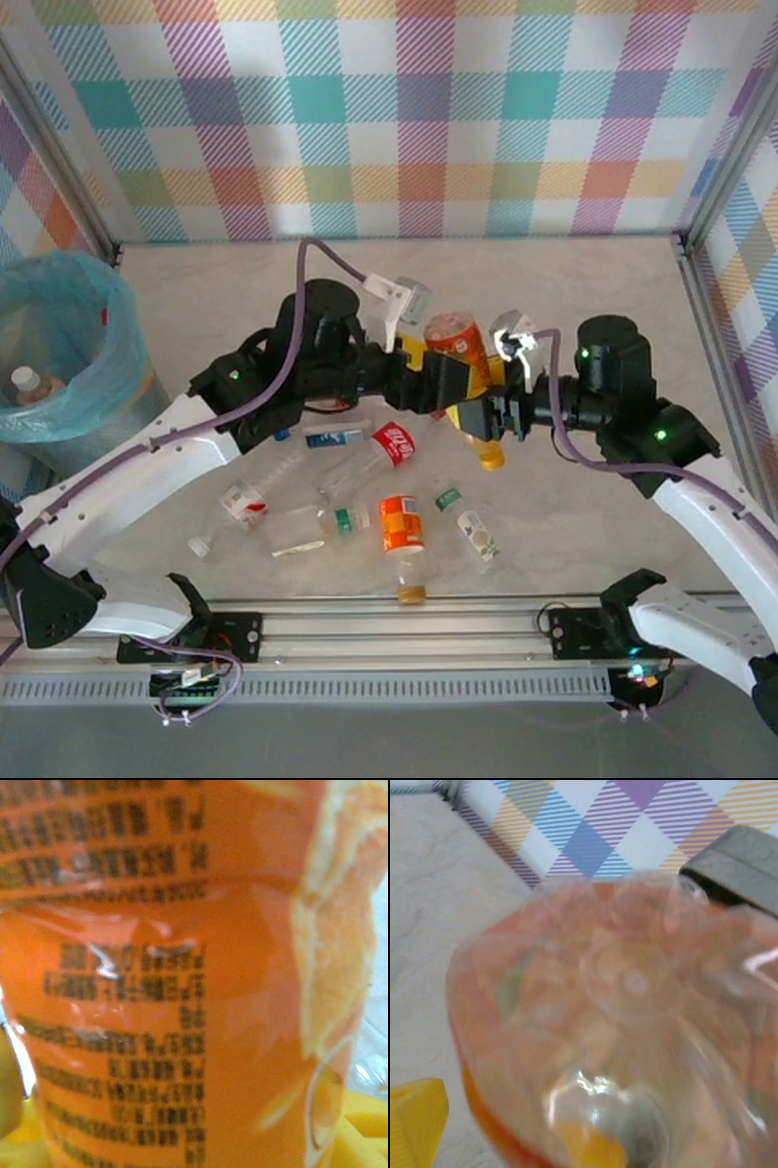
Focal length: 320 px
- farther from camera (the point at column 378, row 928 vs the orange bottle near column 181, row 980): the point at column 378, row 928
- est. distance the point at column 358, row 1089 to the orange bottle near column 181, row 980: 14.9 in
- the point at column 372, row 1099 depth value: 2.9 in
- the point at column 374, row 1027 z distance from camera: 15.5 in
- Euclidean the point at column 378, row 928–the point at column 374, row 1027: 7.1 in
- the point at column 358, row 1089 camera range: 13.9 in
- the point at column 100, row 984 distance from viewpoint: 1.9 in
- distance from camera to the point at column 376, row 912: 20.3 in
